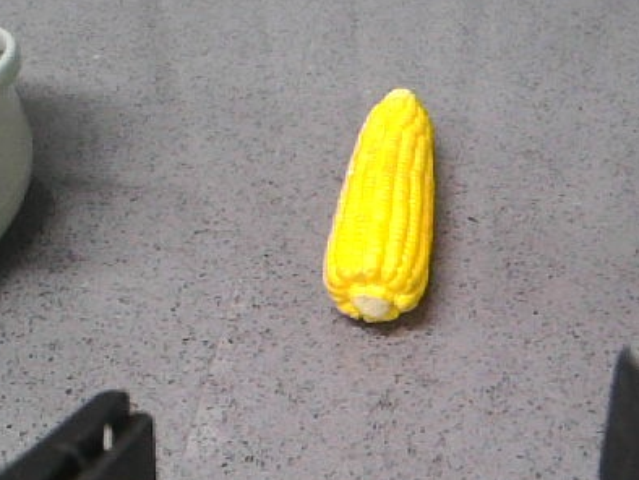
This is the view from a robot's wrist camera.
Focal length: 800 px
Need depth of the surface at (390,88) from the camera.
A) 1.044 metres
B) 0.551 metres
B
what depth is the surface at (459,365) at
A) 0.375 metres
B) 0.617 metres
A
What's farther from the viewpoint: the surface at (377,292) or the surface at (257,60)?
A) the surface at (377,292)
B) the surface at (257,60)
B
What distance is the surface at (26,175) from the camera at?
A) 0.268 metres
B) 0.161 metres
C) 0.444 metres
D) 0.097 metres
C
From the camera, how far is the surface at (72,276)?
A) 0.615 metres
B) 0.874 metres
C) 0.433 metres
C
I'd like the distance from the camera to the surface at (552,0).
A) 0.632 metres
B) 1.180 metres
A
